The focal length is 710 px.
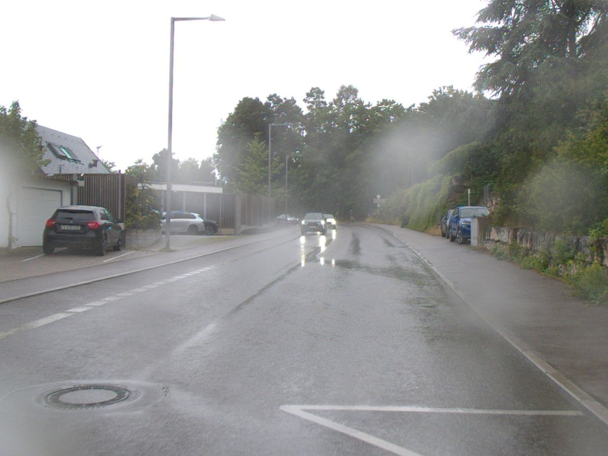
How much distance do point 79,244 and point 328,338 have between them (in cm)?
1471

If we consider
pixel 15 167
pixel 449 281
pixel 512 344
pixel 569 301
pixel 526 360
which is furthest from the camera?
pixel 15 167

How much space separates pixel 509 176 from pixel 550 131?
6662mm

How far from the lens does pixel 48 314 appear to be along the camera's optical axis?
34.3ft

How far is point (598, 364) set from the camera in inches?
278

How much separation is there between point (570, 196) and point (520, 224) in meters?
7.75

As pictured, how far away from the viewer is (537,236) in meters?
18.6

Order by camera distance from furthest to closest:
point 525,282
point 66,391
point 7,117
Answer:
point 7,117, point 525,282, point 66,391

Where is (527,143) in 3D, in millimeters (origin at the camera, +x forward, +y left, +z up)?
(25352, -8113, 2934)

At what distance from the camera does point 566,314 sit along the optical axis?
10.5 m

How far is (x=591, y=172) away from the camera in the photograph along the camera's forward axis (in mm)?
15330

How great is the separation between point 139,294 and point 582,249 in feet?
29.6

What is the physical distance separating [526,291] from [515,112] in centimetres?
1518

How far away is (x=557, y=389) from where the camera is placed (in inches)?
253

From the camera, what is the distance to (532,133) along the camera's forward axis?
24.9m

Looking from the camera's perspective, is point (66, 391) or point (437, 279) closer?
point (66, 391)

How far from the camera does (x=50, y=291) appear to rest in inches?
520

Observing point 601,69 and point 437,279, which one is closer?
point 437,279

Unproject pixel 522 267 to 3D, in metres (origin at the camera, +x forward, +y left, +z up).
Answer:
(18.43, -5.75, -1.00)

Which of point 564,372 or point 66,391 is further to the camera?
point 564,372

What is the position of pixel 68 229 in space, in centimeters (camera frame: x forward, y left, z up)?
(2176, 706, -4)

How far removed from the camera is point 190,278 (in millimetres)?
16576

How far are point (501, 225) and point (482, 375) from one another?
66.2 feet
